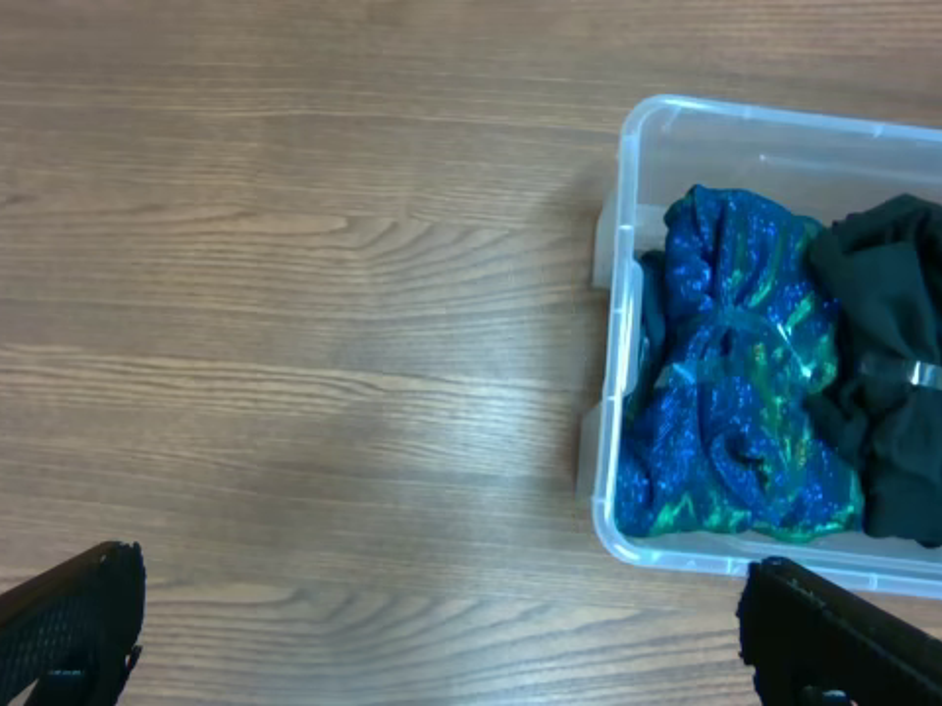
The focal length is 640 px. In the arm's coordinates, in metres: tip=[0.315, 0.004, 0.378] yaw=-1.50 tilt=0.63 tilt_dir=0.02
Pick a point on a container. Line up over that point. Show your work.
Container: pixel (823, 163)
Spot straight below the gripper: (424, 487)
Gap right in the picture: about 0.260 m
Gap up in the picture: about 0.218 m
Picture right, in the arm's axes = (cos(yaw), sin(yaw)) = (cos(-1.50), sin(-1.50)) = (0.071, -0.997)
Picture up, in the arm's axes = (-sin(yaw), cos(yaw)) = (0.997, 0.071)
Move = gap right * picture right + gap up * picture up = 0.260 * (0.071, -0.997) + 0.218 * (0.997, 0.071) = (0.236, -0.244) m
Target = tip + move = (0.315, 0.004) + (0.236, -0.244) = (0.551, -0.240) m
Length of the move = sqrt(0.236^2 + (-0.244)^2) = 0.339 m
Lined up to begin with (within 0.02 m)? 0.339 >= 0.02, so no
